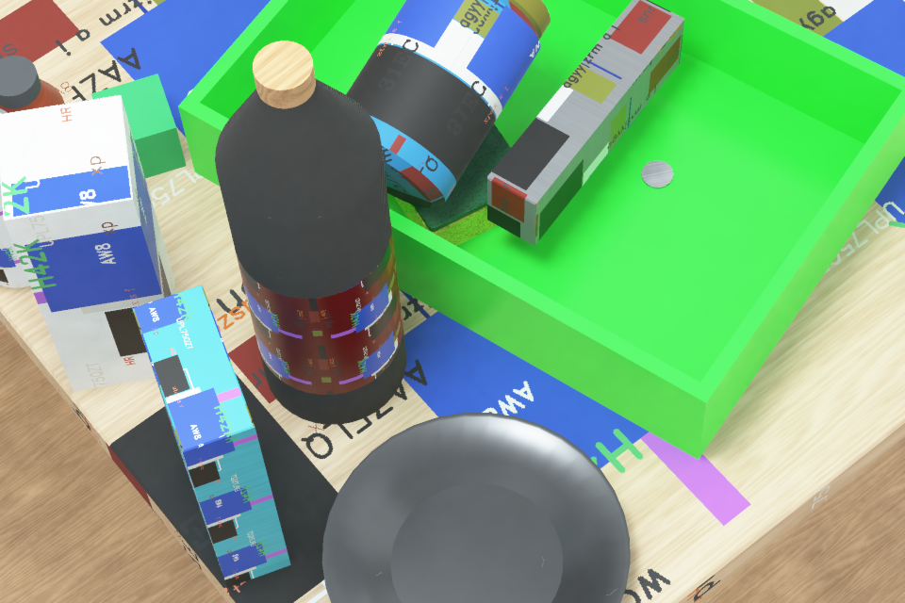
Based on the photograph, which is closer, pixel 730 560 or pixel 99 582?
pixel 730 560

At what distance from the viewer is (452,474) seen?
1.309 m

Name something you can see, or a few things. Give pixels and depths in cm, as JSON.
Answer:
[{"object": "coin", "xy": [657, 174], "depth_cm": 141.0}]

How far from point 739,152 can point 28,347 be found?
469 millimetres

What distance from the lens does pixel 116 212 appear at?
3.906ft

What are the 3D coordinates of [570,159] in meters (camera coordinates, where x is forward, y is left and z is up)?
(1.324, -0.071, 0.085)

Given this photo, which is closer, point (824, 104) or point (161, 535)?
point (824, 104)

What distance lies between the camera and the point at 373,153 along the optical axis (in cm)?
114.6

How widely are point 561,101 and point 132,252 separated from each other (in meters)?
0.289

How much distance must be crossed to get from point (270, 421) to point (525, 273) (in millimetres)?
186

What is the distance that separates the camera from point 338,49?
147.1cm

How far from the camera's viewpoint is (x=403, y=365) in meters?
1.344

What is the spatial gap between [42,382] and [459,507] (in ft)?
3.962

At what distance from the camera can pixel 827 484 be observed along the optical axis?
130.6cm

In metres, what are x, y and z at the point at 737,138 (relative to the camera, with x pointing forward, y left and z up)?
(1.424, -0.185, 0.105)

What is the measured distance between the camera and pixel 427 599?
127.3 cm

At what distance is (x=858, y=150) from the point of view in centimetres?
141.6
